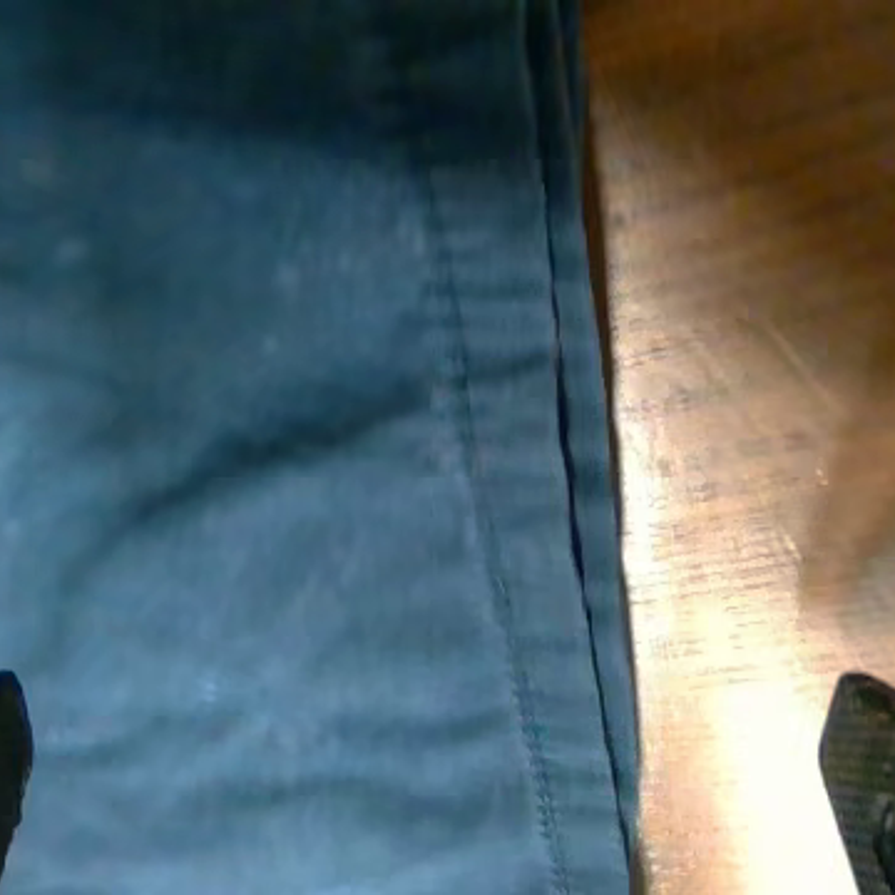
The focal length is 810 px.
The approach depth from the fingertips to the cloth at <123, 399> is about 25 mm.
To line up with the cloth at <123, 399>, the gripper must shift left.
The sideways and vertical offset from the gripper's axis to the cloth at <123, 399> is 39 mm to the left and 33 mm up.
